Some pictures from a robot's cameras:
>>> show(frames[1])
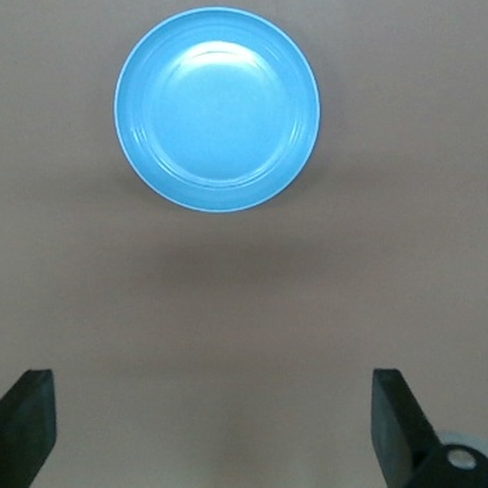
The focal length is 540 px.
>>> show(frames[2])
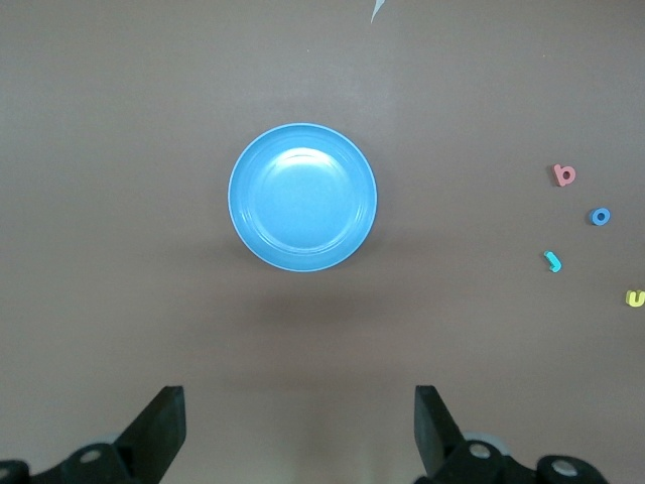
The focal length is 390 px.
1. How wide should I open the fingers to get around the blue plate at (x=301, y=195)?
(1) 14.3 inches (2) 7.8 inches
2
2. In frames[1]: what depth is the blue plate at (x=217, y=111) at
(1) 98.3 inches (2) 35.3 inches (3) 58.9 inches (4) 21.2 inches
4
